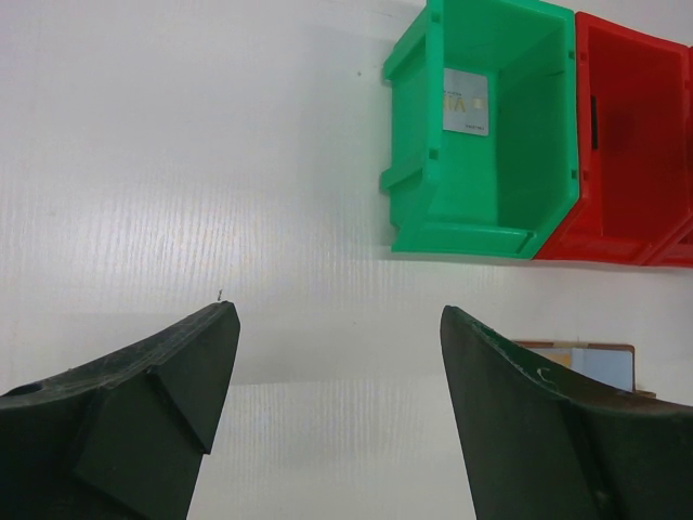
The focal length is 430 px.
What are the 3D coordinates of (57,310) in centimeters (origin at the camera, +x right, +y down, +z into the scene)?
(-18.0, 2.8, 25.7)

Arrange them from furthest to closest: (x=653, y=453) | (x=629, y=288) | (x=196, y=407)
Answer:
1. (x=629, y=288)
2. (x=196, y=407)
3. (x=653, y=453)

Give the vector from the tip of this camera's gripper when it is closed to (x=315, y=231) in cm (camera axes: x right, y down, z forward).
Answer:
(-2.1, -4.0, 16.1)

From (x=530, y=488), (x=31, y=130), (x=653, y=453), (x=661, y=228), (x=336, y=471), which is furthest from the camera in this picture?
(x=661, y=228)

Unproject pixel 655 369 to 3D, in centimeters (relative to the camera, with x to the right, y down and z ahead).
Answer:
(29.7, 10.3, 40.8)

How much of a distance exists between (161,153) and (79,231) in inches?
2.82

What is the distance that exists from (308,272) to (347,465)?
14.3cm

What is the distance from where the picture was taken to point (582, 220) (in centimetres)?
38.7

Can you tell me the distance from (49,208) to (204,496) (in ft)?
0.683

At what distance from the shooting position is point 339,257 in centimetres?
31.5

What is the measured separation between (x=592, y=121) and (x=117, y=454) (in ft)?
1.491

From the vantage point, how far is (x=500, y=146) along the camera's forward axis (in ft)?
1.186

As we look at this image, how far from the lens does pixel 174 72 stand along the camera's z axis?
288 millimetres

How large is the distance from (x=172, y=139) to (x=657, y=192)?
15.17 inches

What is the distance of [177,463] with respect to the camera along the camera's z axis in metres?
0.099

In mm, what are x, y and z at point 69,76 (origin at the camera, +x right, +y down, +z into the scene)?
(-180, -120, 268)

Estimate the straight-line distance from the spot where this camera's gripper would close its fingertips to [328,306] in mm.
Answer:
161

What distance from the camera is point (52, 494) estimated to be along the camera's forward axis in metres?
0.063

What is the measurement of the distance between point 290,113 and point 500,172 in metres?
0.182

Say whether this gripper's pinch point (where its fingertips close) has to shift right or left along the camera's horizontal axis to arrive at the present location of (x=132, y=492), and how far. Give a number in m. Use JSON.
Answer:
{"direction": "left", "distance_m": 0.037}

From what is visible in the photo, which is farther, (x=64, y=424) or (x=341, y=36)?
(x=341, y=36)

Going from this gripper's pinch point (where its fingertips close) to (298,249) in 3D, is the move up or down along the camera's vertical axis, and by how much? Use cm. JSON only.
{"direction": "up", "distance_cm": 2.7}

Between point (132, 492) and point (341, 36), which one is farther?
point (341, 36)

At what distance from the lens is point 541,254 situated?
32.9cm

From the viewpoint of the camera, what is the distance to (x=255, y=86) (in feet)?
0.999

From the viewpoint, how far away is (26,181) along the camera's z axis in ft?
0.840

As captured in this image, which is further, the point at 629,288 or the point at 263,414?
the point at 629,288
